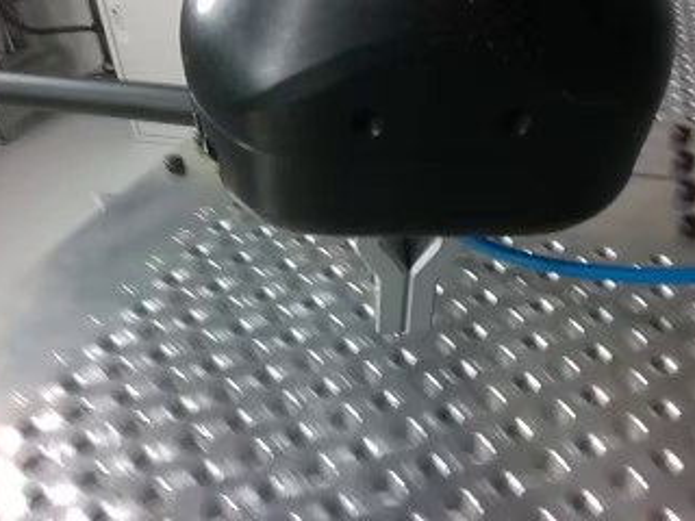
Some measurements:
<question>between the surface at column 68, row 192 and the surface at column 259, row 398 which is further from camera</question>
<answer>The surface at column 68, row 192</answer>
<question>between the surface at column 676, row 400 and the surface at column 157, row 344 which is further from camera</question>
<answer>The surface at column 157, row 344</answer>
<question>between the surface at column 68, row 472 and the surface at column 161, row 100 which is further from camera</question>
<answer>The surface at column 161, row 100</answer>
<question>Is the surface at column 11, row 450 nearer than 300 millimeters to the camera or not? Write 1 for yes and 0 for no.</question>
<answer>1</answer>
